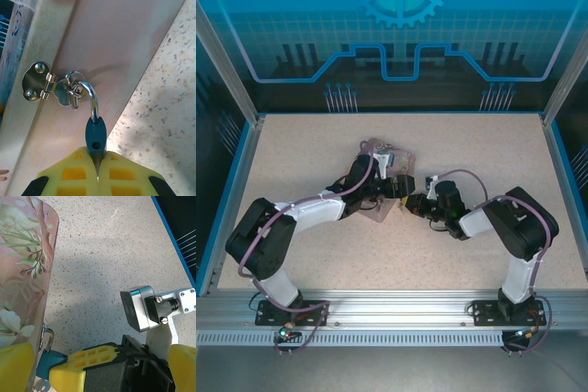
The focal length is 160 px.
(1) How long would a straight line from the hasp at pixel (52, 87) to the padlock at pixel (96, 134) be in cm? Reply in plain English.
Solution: It's about 4 cm.
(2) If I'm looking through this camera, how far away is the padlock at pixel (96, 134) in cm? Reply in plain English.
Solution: The camera is 9 cm from the padlock at pixel (96, 134).
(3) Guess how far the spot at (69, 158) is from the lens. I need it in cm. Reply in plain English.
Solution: Roughly 8 cm from the viewpoint.
